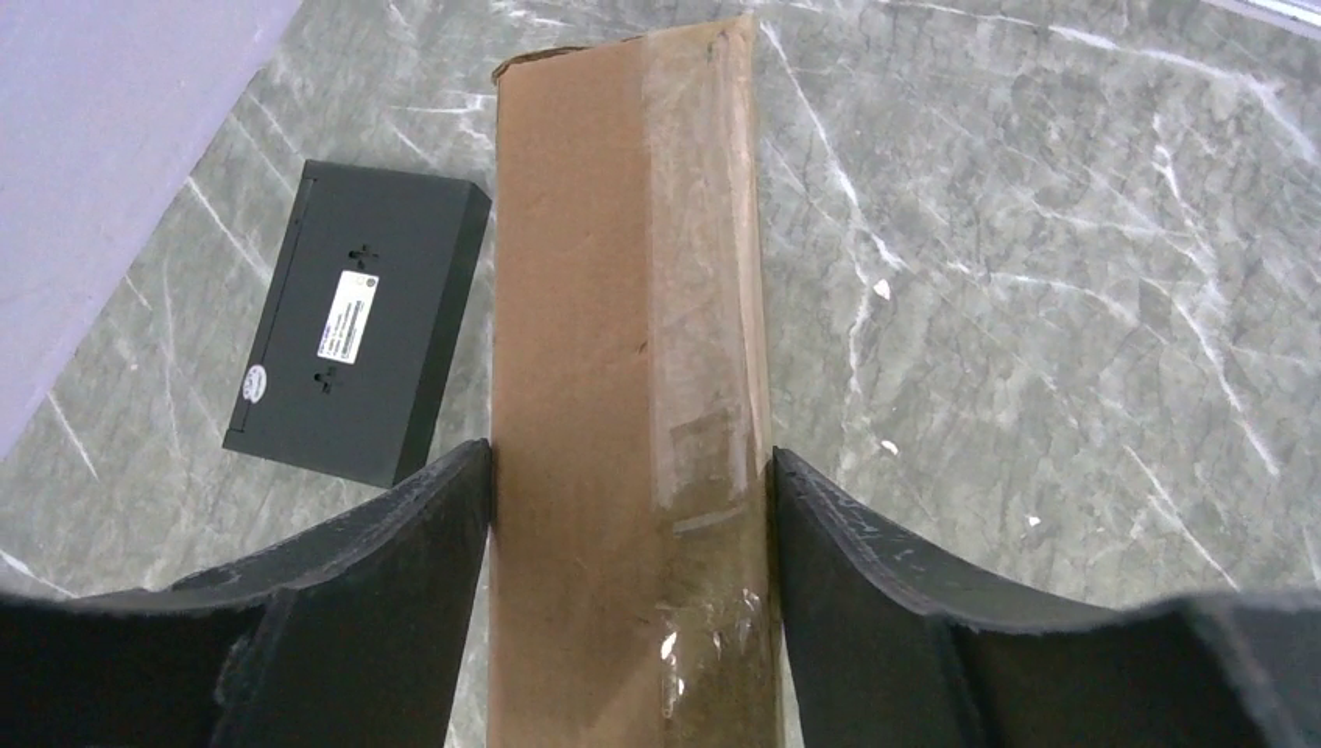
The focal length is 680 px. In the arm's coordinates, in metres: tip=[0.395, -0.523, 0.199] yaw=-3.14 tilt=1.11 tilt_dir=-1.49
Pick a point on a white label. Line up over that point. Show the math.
White label: pixel (351, 307)
Where the gripper would land: (631, 457)
Error right in the image ≈ -0.176 m
Error up in the image ≈ 0.092 m
Image right, in the arm's axes = (cos(yaw), sin(yaw)) = (cos(-3.14), sin(-3.14)) = (-1.000, -0.002)
Image up, in the arm's axes = (-sin(yaw), cos(yaw)) = (0.002, -1.000)
Move = error right × image right + error up × image up = -0.176 × (-1.000, -0.002) + 0.092 × (0.002, -1.000) = (0.176, -0.092) m
New position = tip + move = (0.395, -0.523) + (0.176, -0.092) = (0.571, -0.615) m
Distance to move = √(0.176² + (-0.092)²) = 0.199 m
Lined up already (within 0.02 m)? 0.199 ≥ 0.02, so no
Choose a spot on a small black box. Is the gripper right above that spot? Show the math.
Small black box: pixel (341, 390)
Where the gripper would land: (631, 457)
Error right in the image ≈ -0.178 m
Error up in the image ≈ 0.050 m
Image right, in the arm's axes = (cos(yaw), sin(yaw)) = (cos(-3.14), sin(-3.14)) = (-1.000, -0.002)
Image up, in the arm's axes = (-sin(yaw), cos(yaw)) = (0.002, -1.000)
Move = error right × image right + error up × image up = -0.178 × (-1.000, -0.002) + 0.050 × (0.002, -1.000) = (0.178, -0.050) m
New position = tip + move = (0.395, -0.523) + (0.178, -0.050) = (0.573, -0.573) m
Distance to move = √(0.178² + (-0.050)²) = 0.185 m
Lined up (within 0.02 m)? 0.185 ≥ 0.02, so no
